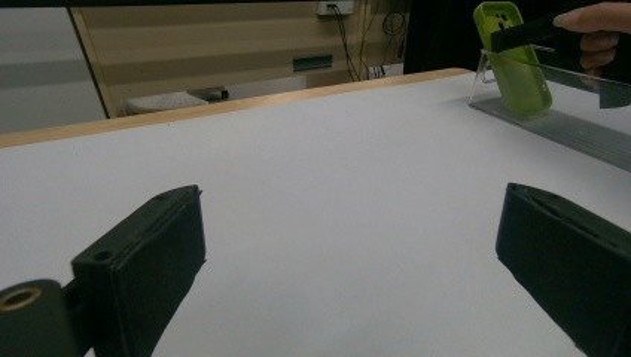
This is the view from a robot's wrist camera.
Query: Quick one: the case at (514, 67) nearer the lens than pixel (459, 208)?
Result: no
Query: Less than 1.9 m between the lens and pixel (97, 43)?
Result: yes
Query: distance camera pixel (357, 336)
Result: 16.2 cm, roughly.
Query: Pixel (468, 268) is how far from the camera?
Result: Its depth is about 20.0 cm.
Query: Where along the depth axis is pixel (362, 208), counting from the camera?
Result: Approximately 24.9 cm.
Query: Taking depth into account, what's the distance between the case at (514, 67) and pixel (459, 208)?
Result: About 23.5 cm.
